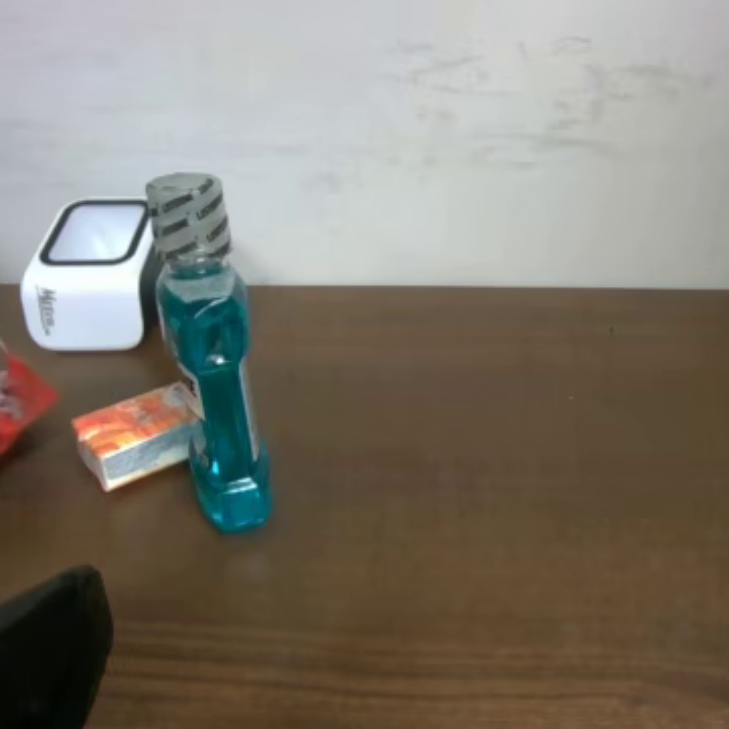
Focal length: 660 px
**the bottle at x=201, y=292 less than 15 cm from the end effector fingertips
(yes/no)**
No

